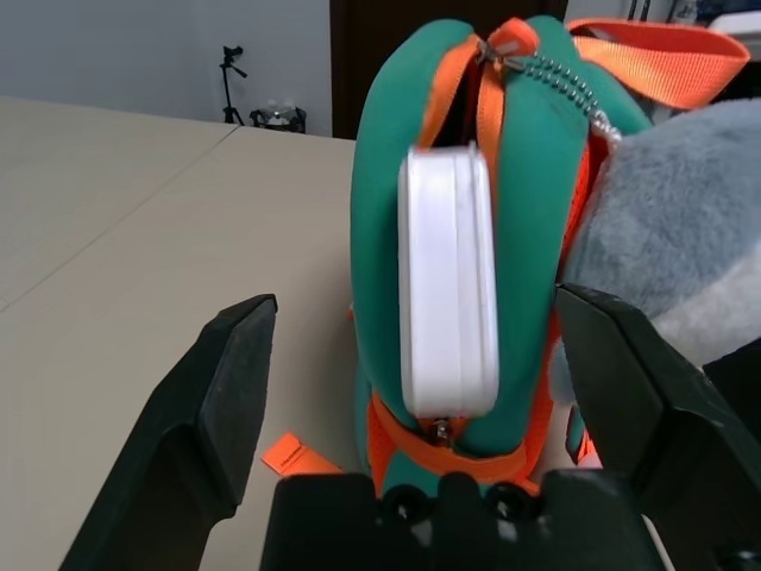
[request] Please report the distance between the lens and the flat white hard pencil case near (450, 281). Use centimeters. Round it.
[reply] 15 cm
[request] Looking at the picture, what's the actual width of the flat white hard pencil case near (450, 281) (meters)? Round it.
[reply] 0.03 m
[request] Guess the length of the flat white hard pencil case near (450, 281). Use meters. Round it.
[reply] 0.09 m
